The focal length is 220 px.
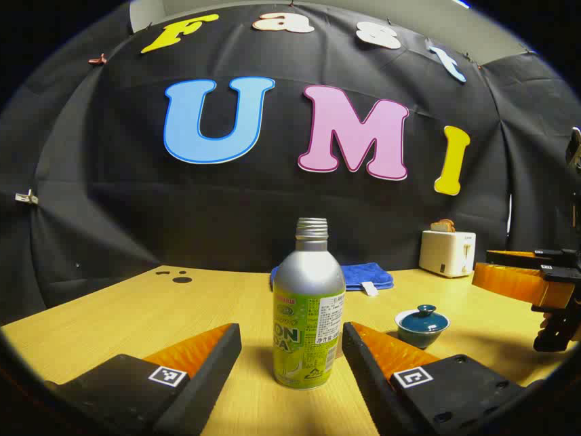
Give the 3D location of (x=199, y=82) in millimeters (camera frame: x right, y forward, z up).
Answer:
(-258, 463, 441)

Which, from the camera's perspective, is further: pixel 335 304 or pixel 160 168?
pixel 160 168

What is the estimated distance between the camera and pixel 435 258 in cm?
56.4

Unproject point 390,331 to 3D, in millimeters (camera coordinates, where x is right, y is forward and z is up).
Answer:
(161, 278, -207)

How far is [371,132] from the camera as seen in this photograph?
0.530 meters

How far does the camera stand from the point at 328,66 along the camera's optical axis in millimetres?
497

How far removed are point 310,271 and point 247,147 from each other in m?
0.436

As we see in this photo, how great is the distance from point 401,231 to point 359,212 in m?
0.164

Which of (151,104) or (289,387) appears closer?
(289,387)

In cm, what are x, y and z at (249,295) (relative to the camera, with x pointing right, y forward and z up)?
(-9.1, 44.4, -19.5)

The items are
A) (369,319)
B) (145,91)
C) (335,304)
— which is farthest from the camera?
(145,91)

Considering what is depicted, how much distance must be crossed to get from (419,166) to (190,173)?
2.157ft

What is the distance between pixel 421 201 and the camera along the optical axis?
590 mm

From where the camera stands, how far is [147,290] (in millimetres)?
399

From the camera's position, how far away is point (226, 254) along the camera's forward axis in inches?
22.49

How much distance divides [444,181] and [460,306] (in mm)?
457

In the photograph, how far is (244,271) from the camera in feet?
1.934

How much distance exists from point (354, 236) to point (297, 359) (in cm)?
46.7

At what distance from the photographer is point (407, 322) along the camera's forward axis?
0.225 m

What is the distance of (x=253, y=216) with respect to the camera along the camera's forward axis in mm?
552

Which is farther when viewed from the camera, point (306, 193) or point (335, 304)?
point (306, 193)

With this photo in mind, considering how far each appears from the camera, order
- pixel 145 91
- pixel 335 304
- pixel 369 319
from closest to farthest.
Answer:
pixel 335 304, pixel 369 319, pixel 145 91

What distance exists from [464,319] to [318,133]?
22.98 inches
